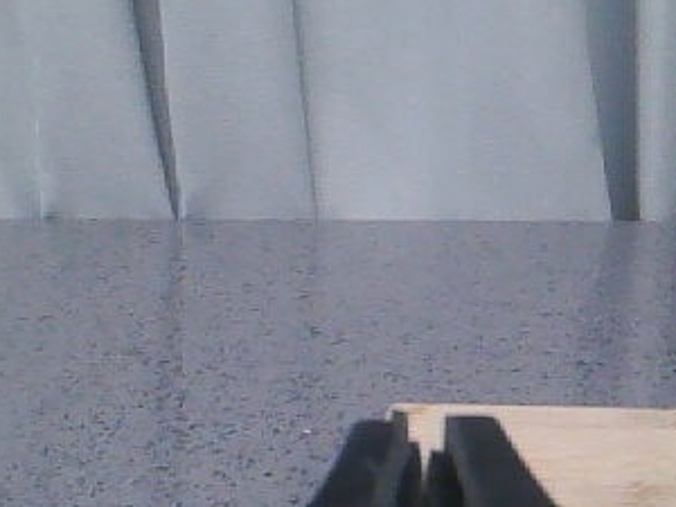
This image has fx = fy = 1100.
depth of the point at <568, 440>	35.7 cm.
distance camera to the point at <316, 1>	67.1 cm.
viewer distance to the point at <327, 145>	69.9 cm.
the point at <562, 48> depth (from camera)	66.5 cm.
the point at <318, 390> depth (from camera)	44.6 cm.
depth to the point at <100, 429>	41.9 cm.
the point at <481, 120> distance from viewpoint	68.4 cm.
